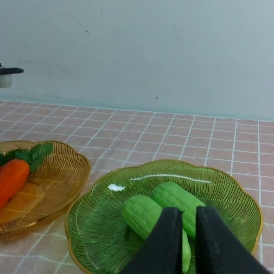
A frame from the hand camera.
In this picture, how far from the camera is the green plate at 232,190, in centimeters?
Depth: 49.8 cm.

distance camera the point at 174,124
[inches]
Maybe 30.1 in.

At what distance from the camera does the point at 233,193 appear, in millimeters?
Close to 493 mm.

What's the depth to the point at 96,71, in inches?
Somewhere near 32.4 in.

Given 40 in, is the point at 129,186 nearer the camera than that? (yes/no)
Yes

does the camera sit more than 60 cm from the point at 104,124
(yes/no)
Yes

